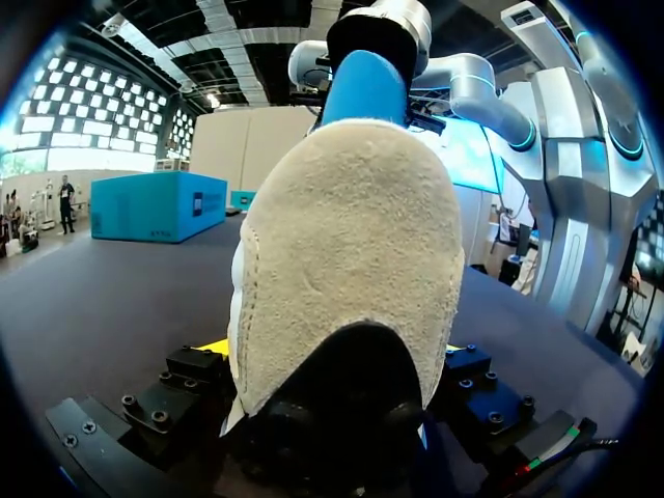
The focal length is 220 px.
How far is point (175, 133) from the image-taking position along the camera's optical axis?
13.183 feet

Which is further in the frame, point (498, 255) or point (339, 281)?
point (498, 255)

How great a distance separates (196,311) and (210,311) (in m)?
0.013

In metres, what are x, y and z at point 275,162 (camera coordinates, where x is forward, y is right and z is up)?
(2.171, -0.588, 0.989)

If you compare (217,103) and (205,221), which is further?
(217,103)

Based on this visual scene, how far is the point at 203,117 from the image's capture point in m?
2.032

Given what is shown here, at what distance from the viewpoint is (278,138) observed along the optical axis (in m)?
2.102

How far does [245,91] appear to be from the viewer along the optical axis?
143.36 inches

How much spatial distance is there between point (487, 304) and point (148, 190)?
61.2cm

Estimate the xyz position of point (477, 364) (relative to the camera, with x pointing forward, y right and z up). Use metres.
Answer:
(0.063, 0.057, -0.043)

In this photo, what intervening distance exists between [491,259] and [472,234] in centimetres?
47.9

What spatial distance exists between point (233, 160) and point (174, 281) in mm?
2429

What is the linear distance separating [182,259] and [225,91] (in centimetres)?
577.1

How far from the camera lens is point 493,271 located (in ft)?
7.430

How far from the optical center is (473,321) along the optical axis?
0.200 m

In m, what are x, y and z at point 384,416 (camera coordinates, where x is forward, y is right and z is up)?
(0.043, 0.014, -0.040)

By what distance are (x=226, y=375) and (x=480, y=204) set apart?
2871 mm

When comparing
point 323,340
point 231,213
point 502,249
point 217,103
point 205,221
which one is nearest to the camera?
point 323,340

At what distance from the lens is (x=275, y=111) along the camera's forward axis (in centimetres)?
202.4

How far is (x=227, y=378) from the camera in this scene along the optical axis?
0.069 metres

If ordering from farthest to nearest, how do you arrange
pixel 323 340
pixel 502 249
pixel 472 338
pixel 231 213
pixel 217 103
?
1. pixel 217 103
2. pixel 502 249
3. pixel 231 213
4. pixel 472 338
5. pixel 323 340

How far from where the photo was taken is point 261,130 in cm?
208.2

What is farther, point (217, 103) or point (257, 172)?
point (217, 103)
